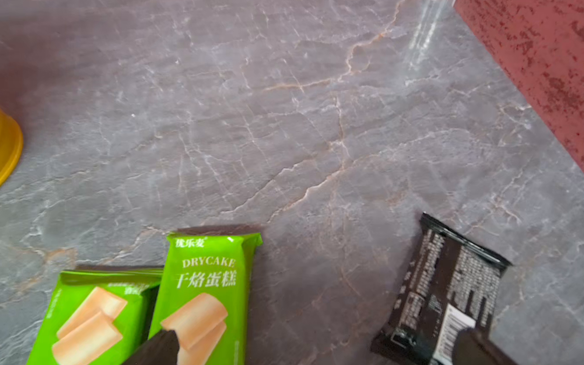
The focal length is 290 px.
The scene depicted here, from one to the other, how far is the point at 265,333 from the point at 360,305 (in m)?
0.052

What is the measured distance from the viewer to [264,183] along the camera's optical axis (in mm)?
200

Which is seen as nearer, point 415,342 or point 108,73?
point 415,342

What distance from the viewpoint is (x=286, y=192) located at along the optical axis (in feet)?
0.645

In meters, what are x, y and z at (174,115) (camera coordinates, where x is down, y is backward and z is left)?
(-0.048, -0.231, 0.089)

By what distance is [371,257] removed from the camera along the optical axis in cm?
17.4

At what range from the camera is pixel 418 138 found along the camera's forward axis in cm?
22.1

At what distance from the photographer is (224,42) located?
0.910ft

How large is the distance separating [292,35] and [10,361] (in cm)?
28.4

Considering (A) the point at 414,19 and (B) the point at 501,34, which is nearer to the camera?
(A) the point at 414,19

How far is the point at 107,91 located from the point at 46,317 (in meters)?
0.161

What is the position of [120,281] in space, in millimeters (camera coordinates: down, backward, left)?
(46, -154, 85)

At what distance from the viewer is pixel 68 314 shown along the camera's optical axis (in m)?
0.146

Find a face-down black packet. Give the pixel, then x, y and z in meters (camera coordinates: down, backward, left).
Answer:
(447, 301), at (0.057, -0.147, -0.080)

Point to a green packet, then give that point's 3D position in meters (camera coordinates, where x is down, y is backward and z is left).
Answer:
[210, 310], at (0.057, -0.145, 0.039)

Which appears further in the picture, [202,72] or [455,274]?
[202,72]

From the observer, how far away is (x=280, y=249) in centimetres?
17.7

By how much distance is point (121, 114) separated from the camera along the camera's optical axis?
230 mm

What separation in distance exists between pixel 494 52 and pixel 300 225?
1.133 feet
